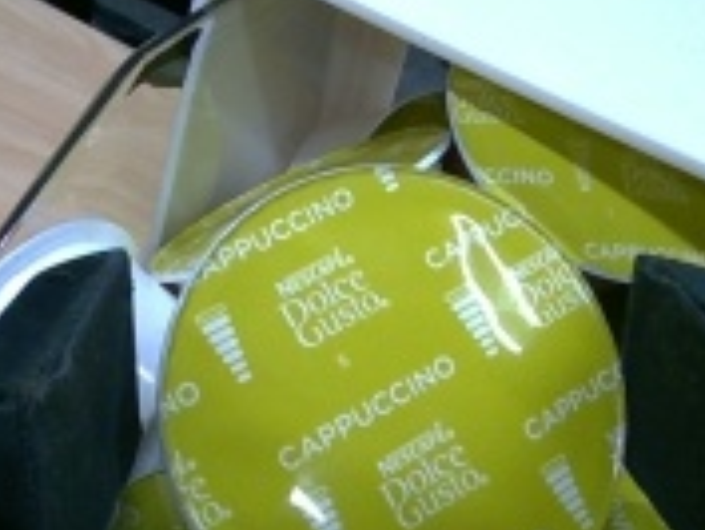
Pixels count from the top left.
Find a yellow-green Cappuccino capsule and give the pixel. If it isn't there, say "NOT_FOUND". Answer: <388, 408>
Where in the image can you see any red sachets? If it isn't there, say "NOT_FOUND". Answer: NOT_FOUND
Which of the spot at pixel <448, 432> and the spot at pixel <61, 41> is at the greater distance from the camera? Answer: the spot at pixel <61, 41>
